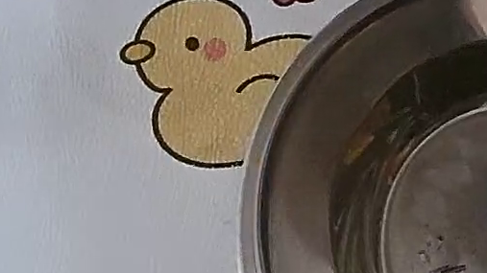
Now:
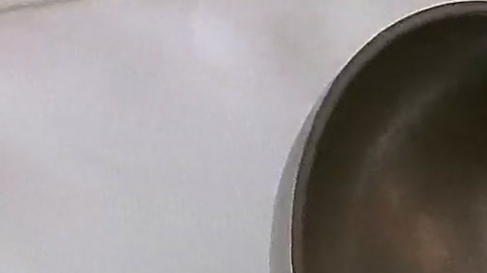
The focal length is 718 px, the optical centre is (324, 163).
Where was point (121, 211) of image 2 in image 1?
out of view
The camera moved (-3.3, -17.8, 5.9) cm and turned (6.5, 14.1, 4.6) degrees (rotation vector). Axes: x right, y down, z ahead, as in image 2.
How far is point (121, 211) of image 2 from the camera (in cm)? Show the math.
Same point in image 1: out of view, so can't triangulate
Estimated depth ≈ 23.0 cm
